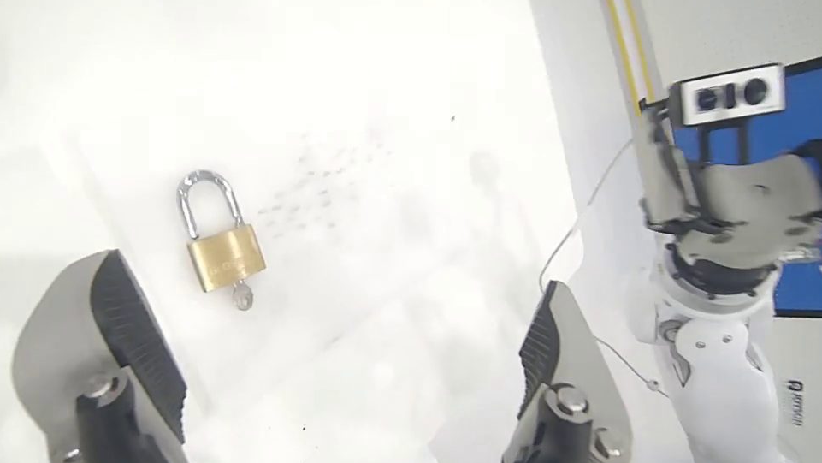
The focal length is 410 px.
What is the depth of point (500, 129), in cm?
48.2
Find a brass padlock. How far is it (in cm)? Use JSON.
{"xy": [225, 258], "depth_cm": 26.5}
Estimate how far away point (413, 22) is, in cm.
39.1
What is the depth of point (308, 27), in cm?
31.9
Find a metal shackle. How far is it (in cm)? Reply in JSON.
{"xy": [194, 177], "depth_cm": 26.2}
